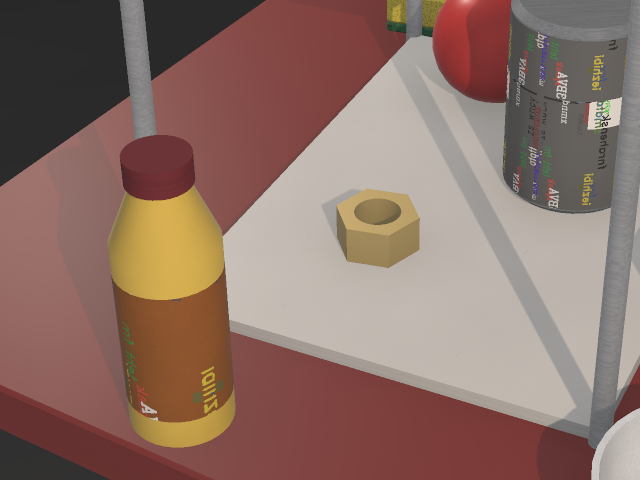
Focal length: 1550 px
Now find how far the bottle at (x=170, y=298) is from the nut at (x=378, y=228).
Options: 167 millimetres | 93 millimetres
167 millimetres
Now find how far pixel (x=634, y=165) is from pixel (x=434, y=140).
Options: 295 millimetres | 627 millimetres
295 millimetres
Now find how far pixel (x=578, y=94) is from pixel (x=380, y=295).
Options: 264 millimetres | 76 millimetres | 491 millimetres | 142 millimetres
142 millimetres
Now find how far pixel (x=554, y=54) is from pixel (x=579, y=170).
Options: 68 millimetres | 256 millimetres | 132 millimetres | 497 millimetres
68 millimetres
Depth order question: does the nut at (x=378, y=228) come after the bottle at (x=170, y=298) going away from the camera?
Options: Yes | No
Yes
Report the depth value at pixel (x=515, y=300).
Options: 1587 millimetres | 178 millimetres | 369 millimetres | 766 millimetres
766 millimetres
Camera-wise, pixel (x=380, y=295) or pixel (x=434, y=140), which is closer?
Options: pixel (x=434, y=140) | pixel (x=380, y=295)
pixel (x=380, y=295)
Pixel (x=579, y=170) or pixel (x=634, y=165): which one is nearer the camera?
Options: pixel (x=579, y=170) | pixel (x=634, y=165)
pixel (x=634, y=165)
